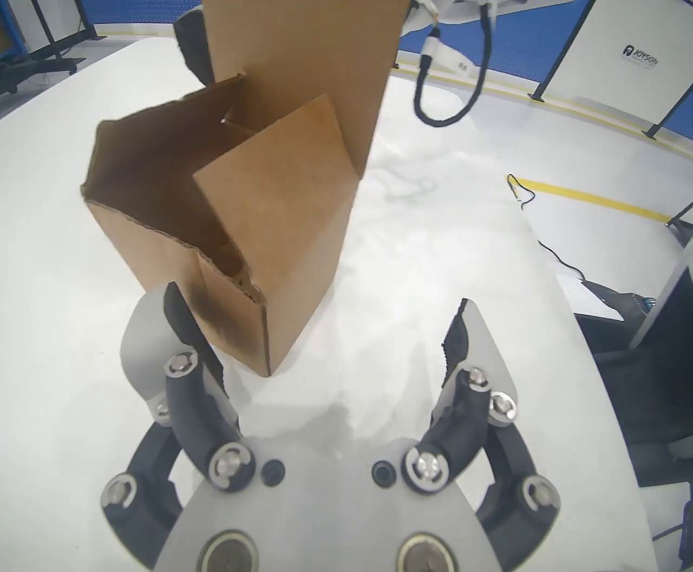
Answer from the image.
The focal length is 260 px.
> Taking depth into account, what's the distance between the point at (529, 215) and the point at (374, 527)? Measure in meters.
That's roughly 1.71 m.
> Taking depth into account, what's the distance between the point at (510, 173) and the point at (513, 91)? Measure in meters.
That's roughly 1.81 m.
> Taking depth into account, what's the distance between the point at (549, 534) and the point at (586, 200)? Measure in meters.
That's roughly 2.14 m.
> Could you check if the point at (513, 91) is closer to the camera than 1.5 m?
no
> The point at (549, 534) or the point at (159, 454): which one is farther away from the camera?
Farther: the point at (549, 534)
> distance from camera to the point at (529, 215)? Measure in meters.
I'd estimate 1.33 m.
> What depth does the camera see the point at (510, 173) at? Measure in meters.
Depth: 1.55 m.
